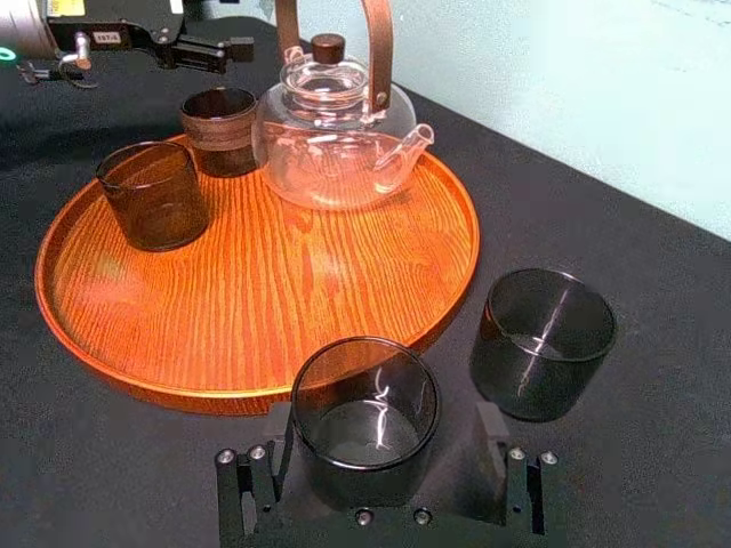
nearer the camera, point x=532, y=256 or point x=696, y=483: Point x=696, y=483.
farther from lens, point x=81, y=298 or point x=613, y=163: Point x=613, y=163.
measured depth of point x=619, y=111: 15.2 inches.
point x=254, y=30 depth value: 30.2 inches.
